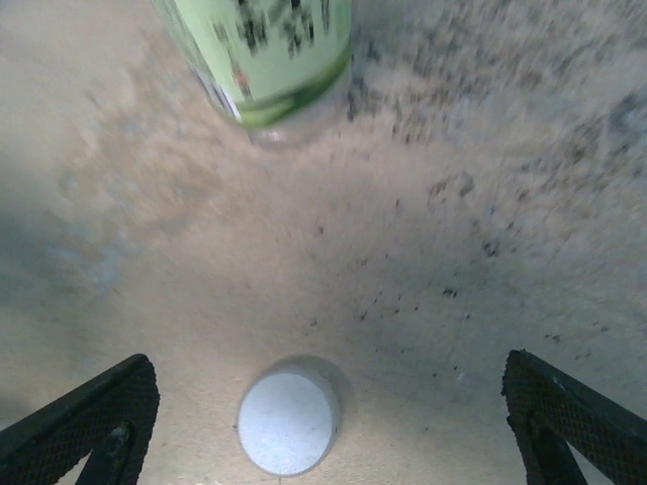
**Question:** Do you see a white cap anywhere? Yes or no?
**Answer:** Yes

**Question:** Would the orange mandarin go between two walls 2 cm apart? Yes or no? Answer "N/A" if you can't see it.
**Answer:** N/A

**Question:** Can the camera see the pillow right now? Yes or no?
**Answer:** No

